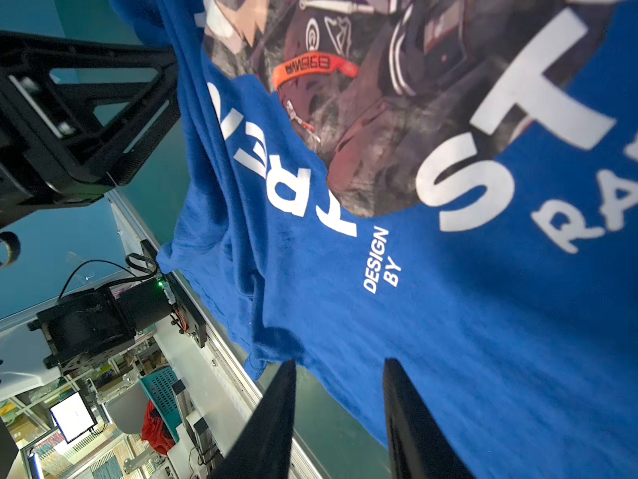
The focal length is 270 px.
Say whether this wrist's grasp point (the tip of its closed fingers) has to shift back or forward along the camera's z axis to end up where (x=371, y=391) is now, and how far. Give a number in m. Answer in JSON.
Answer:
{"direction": "forward", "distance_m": 0.075}

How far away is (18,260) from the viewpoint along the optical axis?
0.574m

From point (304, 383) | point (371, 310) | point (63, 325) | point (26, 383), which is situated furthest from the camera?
point (63, 325)

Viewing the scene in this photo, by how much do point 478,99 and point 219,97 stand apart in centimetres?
14.1

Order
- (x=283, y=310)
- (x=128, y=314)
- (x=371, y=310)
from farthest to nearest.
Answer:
1. (x=128, y=314)
2. (x=283, y=310)
3. (x=371, y=310)

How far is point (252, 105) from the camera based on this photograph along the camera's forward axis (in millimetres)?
147

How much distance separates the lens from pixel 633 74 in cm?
5.5

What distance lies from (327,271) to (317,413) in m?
0.153

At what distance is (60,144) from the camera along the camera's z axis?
12.1cm

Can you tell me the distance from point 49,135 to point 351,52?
0.428 ft

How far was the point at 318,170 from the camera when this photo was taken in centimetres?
13.3

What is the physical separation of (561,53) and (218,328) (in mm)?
391

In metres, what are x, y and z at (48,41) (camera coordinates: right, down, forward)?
(-0.120, -0.083, 0.122)

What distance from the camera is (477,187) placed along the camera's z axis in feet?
0.285

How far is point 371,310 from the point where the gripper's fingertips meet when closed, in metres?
0.055

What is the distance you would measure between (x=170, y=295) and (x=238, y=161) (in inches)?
13.65

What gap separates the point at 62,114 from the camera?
0.123 metres

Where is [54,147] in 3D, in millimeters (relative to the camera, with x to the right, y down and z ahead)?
(-113, -37, 120)

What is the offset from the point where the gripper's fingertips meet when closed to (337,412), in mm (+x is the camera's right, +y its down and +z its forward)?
(11, 81, 120)

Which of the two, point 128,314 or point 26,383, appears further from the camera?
point 128,314

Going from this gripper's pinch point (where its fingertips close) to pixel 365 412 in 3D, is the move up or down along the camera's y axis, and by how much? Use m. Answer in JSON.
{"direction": "down", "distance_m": 0.063}

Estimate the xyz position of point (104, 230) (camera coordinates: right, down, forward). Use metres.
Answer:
(-0.496, -0.022, 0.652)

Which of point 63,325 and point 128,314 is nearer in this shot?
point 63,325

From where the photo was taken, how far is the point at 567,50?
0.061 meters

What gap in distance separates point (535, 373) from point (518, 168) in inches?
2.83

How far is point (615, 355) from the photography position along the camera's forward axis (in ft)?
0.255

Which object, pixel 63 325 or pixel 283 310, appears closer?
pixel 283 310
